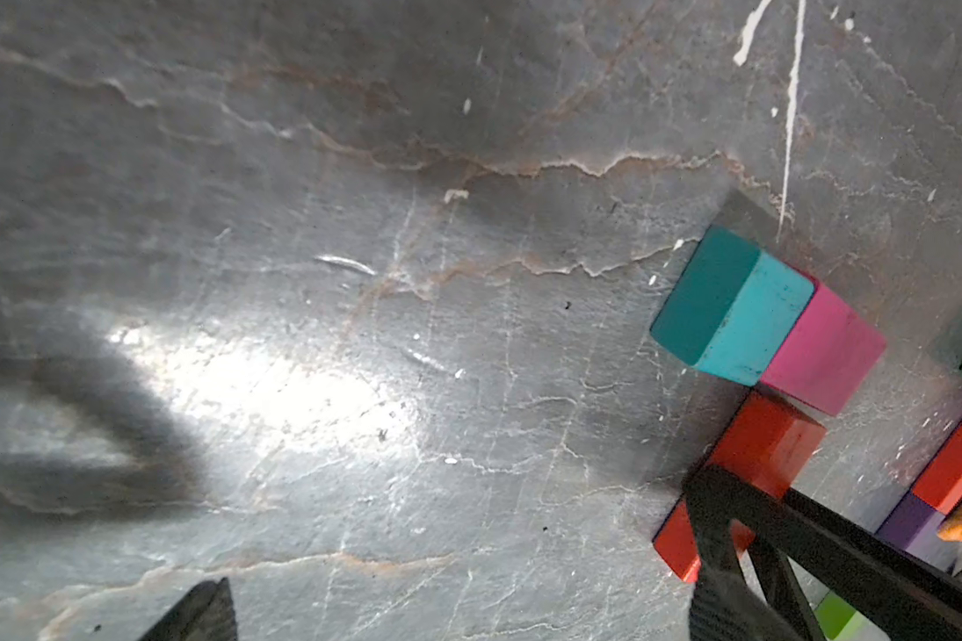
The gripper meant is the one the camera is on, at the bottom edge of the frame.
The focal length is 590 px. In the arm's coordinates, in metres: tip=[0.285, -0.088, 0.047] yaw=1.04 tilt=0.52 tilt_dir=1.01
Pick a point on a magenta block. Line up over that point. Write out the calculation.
Magenta block: at (827, 357)
Where the gripper would land: (381, 477)
Gap right in the picture ≈ 0.126 m
Gap up in the picture ≈ -0.005 m, after correcting for the viewing angle (in raw pixels, the point is above the landing spot)
Picture right, in the arm's axes = (cos(yaw), sin(yaw)) = (cos(1.04), sin(1.04)) = (0.506, 0.862)
Picture up, in the arm's axes = (-sin(yaw), cos(yaw)) = (-0.862, 0.506)
Move = gap right · picture right + gap up · picture up = 0.126 · (0.506, 0.862) + (-0.005) · (-0.862, 0.506) = (0.068, 0.106) m
Target = tip + move = (0.285, -0.088) + (0.068, 0.106) = (0.353, 0.018) m
Distance to move = √(0.068² + 0.106²) = 0.126 m
Lined up already (within 0.02 m)? 0.126 ≥ 0.02, so no
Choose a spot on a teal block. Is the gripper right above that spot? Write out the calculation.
Teal block: at (739, 298)
Where the gripper would land: (381, 477)
Gap right in the picture ≈ 0.080 m
Gap up in the picture ≈ 0.025 m
Picture right, in the arm's axes = (cos(yaw), sin(yaw)) = (cos(1.04), sin(1.04)) = (0.506, 0.862)
Picture up, in the arm's axes = (-sin(yaw), cos(yaw)) = (-0.862, 0.506)
Move = gap right · picture right + gap up · picture up = 0.080 · (0.506, 0.862) + 0.025 · (-0.862, 0.506) = (0.019, 0.082) m
Target = tip + move = (0.285, -0.088) + (0.019, 0.082) = (0.304, -0.006) m
Distance to move = √(0.019² + 0.082²) = 0.084 m
Lined up (within 0.02 m)? 0.084 ≥ 0.02, so no
